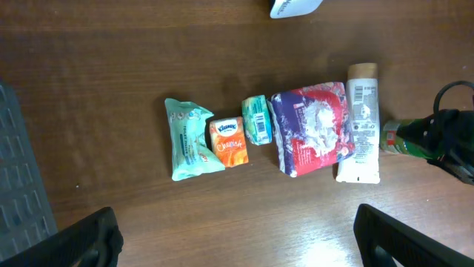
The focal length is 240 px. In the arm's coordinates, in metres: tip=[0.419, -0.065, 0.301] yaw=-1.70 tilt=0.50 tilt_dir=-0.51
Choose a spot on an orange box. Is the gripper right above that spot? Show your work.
Orange box: at (226, 129)
Spot straight below the gripper: (200, 157)
Gap right in the picture ≈ 0.041 m
Gap up in the picture ≈ 0.044 m
Picture right, in the arm's axes = (cos(yaw), sin(yaw)) = (cos(-1.70), sin(-1.70)) = (-0.129, -0.992)
Picture up, in the arm's axes = (-sin(yaw), cos(yaw)) = (0.992, -0.129)
Move = gap right × picture right + gap up × picture up = 0.041 × (-0.129, -0.992) + 0.044 × (0.992, -0.129) = (0.038, -0.046) m
Goal = tip + move = (0.419, -0.065) + (0.038, -0.046) = (0.457, -0.111) m
Distance to move = √(0.038² + (-0.046)²) = 0.060 m
Lined up (within 0.02 m)? 0.060 ≥ 0.02, so no
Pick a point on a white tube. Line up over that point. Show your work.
White tube: at (358, 170)
Spot straight below the gripper: (200, 157)
Gap right in the picture ≈ 0.283 m
Gap up in the picture ≈ -0.029 m
Picture right, in the arm's axes = (cos(yaw), sin(yaw)) = (cos(-1.70), sin(-1.70)) = (-0.129, -0.992)
Picture up, in the arm's axes = (-sin(yaw), cos(yaw)) = (0.992, -0.129)
Move = gap right × picture right + gap up × picture up = 0.283 × (-0.129, -0.992) + (-0.029) × (0.992, -0.129) = (-0.065, -0.277) m
Goal = tip + move = (0.419, -0.065) + (-0.065, -0.277) = (0.354, -0.342) m
Distance to move = √((-0.065)² + (-0.277)²) = 0.285 m
Lined up already (within 0.02 m)? 0.285 ≥ 0.02, so no
